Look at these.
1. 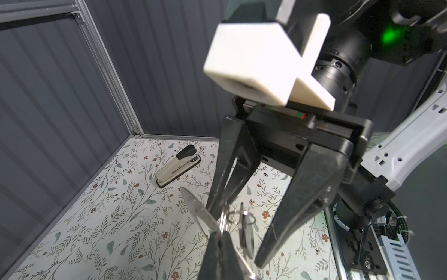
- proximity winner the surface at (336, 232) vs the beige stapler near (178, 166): the surface at (336, 232)
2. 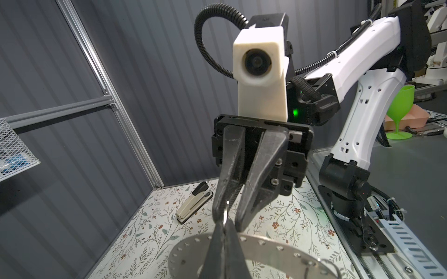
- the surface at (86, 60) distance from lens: 63.0 cm
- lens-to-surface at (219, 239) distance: 7.7 cm
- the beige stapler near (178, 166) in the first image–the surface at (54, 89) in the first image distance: 41.4 cm
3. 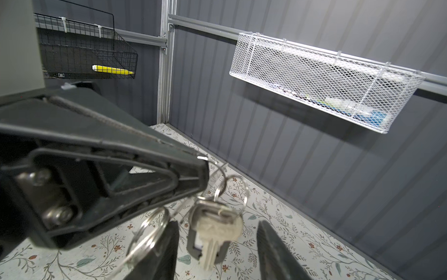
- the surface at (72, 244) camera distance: 7.8 cm
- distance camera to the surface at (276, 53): 42.6 cm
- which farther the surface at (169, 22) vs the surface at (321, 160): the surface at (169, 22)
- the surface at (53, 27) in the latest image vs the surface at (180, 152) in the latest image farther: the surface at (53, 27) in the latest image
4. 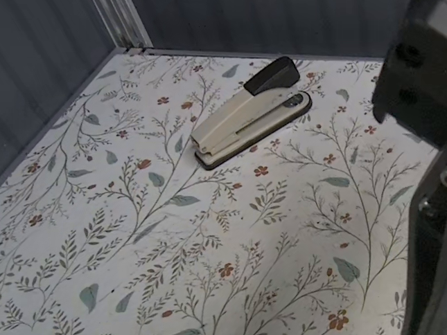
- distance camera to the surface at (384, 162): 49.6 cm
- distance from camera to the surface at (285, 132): 58.3 cm
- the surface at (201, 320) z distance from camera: 43.5 cm
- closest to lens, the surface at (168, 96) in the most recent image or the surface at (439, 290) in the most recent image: the surface at (439, 290) in the most recent image
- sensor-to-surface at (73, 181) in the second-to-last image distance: 7.3 cm
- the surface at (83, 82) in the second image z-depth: 60.7 cm
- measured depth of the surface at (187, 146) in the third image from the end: 76.3 cm
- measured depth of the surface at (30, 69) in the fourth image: 76.2 cm
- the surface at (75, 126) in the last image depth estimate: 72.1 cm
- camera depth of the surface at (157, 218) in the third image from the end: 60.4 cm
